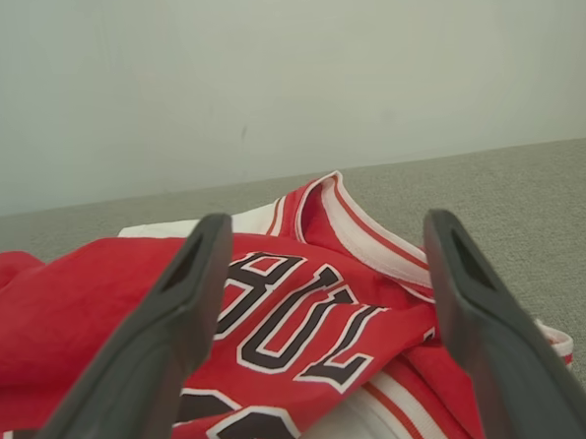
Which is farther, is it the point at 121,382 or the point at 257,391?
the point at 257,391

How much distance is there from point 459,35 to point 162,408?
1.719ft

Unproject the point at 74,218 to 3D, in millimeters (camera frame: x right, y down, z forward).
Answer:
(-183, -2, 433)

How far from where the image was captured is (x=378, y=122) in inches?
21.97

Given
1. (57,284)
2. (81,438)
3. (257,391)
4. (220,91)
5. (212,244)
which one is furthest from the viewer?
(220,91)

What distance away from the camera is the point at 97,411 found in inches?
2.69

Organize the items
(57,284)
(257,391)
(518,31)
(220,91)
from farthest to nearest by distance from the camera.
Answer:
(220,91)
(518,31)
(57,284)
(257,391)

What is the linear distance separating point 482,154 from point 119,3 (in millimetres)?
409

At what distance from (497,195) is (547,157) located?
0.314ft

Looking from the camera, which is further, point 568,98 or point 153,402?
point 568,98

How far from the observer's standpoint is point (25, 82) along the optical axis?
0.585m

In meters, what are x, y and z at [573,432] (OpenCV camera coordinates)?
(0.036, 0.027, 0.058)

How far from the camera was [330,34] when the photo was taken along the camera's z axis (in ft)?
1.713

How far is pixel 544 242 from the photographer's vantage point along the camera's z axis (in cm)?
28.8

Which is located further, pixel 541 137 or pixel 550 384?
pixel 541 137

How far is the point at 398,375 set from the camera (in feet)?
0.641

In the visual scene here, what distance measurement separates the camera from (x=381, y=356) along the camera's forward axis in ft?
0.616

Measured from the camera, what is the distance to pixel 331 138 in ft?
1.883

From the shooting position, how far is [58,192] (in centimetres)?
64.6

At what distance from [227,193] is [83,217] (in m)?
0.123

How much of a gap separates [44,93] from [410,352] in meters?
0.549

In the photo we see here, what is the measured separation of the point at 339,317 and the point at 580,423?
0.155 meters

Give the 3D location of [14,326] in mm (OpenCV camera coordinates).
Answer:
(-117, 45, 218)
